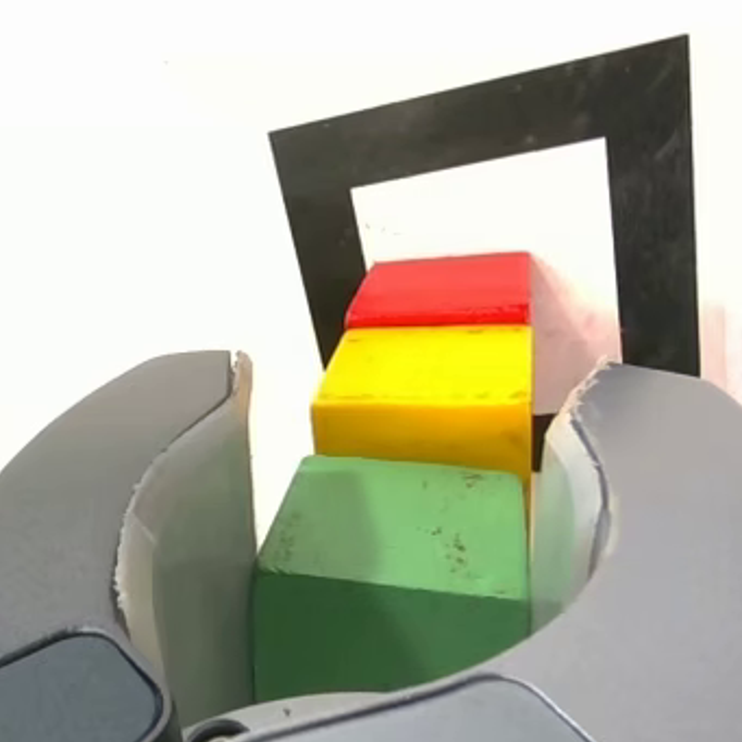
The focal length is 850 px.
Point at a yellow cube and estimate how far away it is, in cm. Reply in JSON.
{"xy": [410, 394], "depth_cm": 14.6}
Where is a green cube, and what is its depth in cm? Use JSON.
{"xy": [390, 582], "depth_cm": 11.5}
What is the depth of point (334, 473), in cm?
14.2
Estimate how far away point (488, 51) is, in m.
0.195
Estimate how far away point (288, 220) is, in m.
0.227
